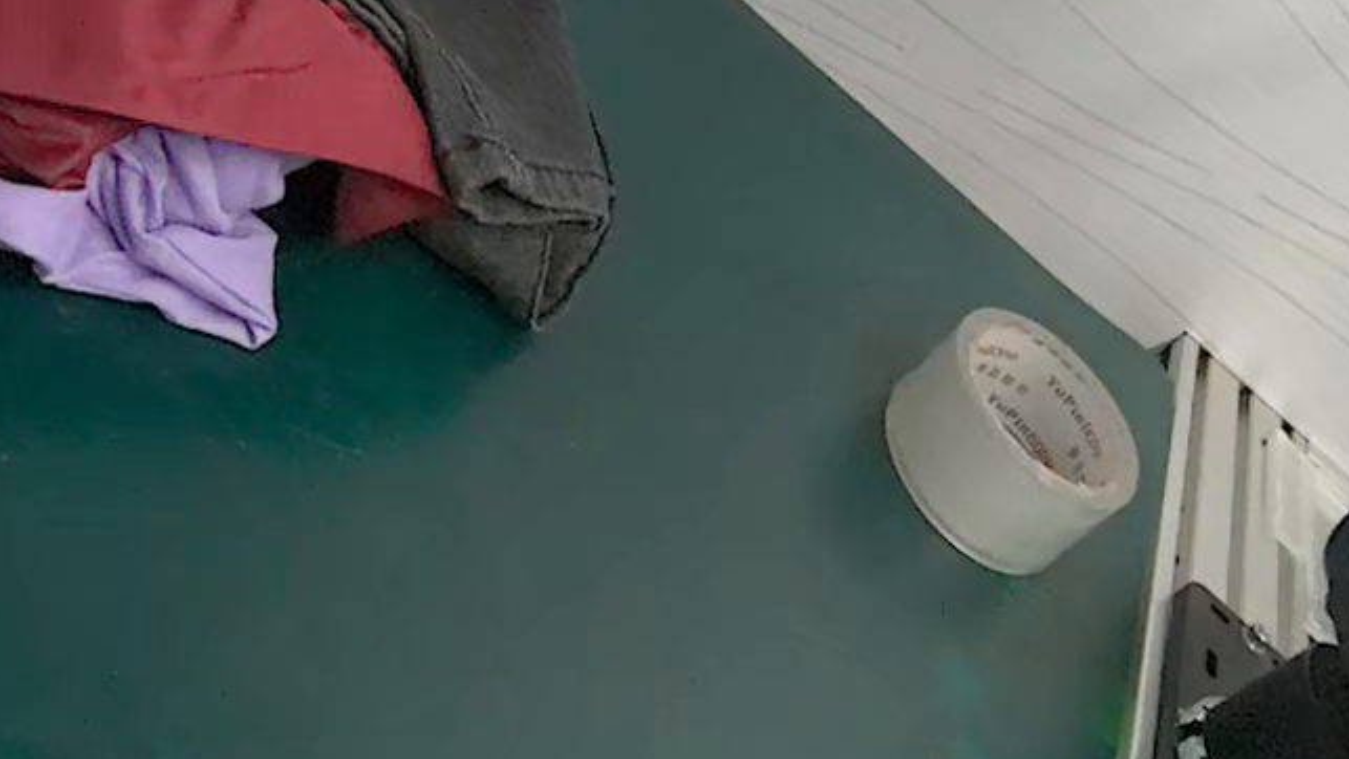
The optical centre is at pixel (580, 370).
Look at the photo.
Where in 3D space is the tape roll, relative to the camera? Use the camera axes x right, y down, z forward and give the answer in centimetres. [17.3, 5.5, 57.3]
